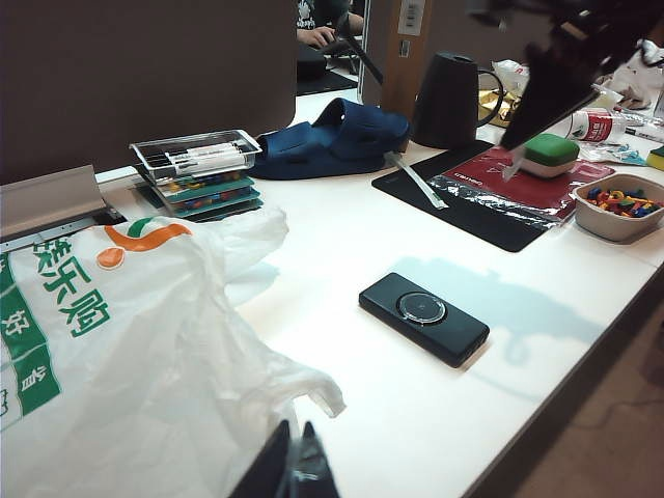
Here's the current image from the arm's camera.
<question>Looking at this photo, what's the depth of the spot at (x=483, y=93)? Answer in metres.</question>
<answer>Around 1.178 m.</answer>
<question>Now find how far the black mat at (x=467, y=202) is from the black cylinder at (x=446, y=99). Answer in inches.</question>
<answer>Around 11.0 in.</answer>
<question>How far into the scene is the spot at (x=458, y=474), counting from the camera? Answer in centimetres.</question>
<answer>Around 39.2 cm.</answer>
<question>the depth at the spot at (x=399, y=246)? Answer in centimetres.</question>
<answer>Around 67.5 cm.</answer>
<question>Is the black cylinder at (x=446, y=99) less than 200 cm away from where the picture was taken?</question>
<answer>Yep.</answer>
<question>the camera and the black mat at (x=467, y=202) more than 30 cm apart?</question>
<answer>Yep.</answer>
